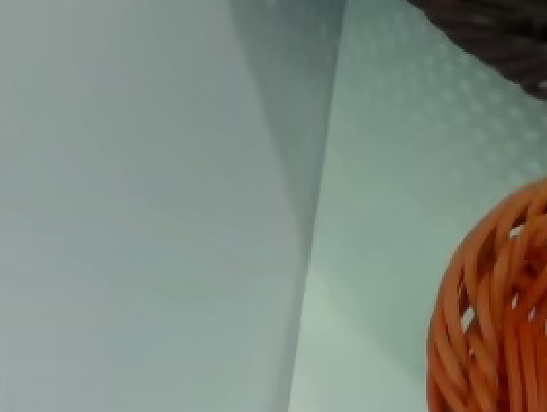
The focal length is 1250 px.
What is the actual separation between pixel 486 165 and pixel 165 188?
0.097 metres

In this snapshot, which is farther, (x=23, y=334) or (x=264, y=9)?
(x=264, y=9)

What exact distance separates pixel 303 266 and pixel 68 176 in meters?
0.092

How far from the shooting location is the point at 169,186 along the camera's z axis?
367 millimetres

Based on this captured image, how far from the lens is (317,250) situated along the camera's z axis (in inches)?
16.05

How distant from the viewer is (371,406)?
37.9 centimetres

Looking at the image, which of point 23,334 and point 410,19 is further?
point 410,19

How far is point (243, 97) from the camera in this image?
39.2 centimetres

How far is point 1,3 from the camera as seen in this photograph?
1.101 ft

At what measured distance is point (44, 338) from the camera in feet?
1.091

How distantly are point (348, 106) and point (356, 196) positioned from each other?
0.113ft

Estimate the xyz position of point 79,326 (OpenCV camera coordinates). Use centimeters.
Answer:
(-5.2, 3.3, 34.1)

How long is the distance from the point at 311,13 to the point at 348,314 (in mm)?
100

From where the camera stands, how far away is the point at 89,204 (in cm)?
34.7

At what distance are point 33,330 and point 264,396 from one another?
0.086 meters

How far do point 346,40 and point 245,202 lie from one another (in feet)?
0.250

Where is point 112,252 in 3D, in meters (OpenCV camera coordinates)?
(-0.045, 0.013, 0.351)

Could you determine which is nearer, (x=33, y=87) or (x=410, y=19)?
(x=33, y=87)

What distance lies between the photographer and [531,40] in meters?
0.274

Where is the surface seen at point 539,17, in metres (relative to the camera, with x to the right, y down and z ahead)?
(0.057, -0.040, 0.271)

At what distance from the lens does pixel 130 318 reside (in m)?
0.353
